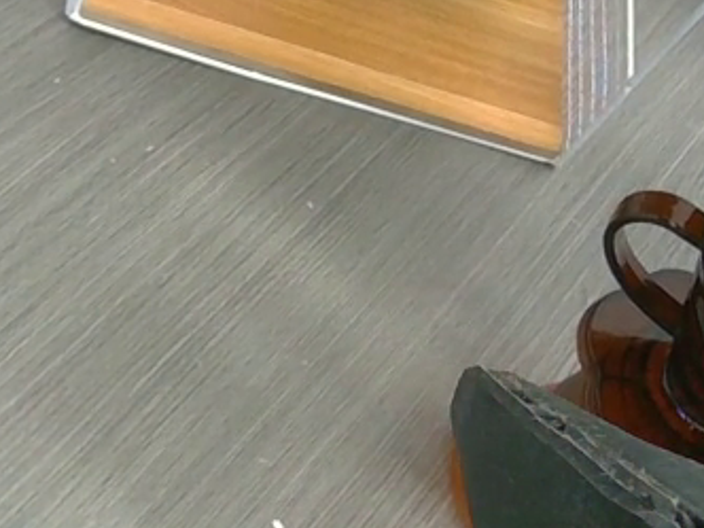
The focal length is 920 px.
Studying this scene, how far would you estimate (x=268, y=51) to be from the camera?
1.720 feet

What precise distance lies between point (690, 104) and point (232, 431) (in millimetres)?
391

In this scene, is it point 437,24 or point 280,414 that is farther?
point 437,24

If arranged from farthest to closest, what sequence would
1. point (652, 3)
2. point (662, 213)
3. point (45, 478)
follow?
point (652, 3) > point (45, 478) > point (662, 213)

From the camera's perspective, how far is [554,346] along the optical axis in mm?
513

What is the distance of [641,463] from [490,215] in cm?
44.3

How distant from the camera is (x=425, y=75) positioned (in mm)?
555

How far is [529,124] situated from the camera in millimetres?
563

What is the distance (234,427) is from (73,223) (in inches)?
5.14

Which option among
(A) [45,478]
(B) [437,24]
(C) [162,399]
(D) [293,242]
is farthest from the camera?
(B) [437,24]

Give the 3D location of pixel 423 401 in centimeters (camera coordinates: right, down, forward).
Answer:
(3.4, 7.0, 47.1)

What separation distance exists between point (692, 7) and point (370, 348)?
386 mm

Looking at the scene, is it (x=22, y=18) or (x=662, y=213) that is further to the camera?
(x=22, y=18)

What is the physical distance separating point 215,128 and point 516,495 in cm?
40.6

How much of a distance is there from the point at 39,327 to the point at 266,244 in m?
0.127

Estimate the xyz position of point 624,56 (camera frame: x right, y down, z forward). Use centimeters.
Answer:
(15.0, -11.7, 54.3)

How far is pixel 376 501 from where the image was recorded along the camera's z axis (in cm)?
43.9

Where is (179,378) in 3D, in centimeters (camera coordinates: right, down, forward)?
(-8.4, 5.5, 43.2)

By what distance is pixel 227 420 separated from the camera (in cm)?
43.1

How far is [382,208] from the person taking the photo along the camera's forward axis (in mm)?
517

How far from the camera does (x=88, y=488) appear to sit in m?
0.394

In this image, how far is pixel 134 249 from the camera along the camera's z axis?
454mm

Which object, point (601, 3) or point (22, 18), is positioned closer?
point (22, 18)
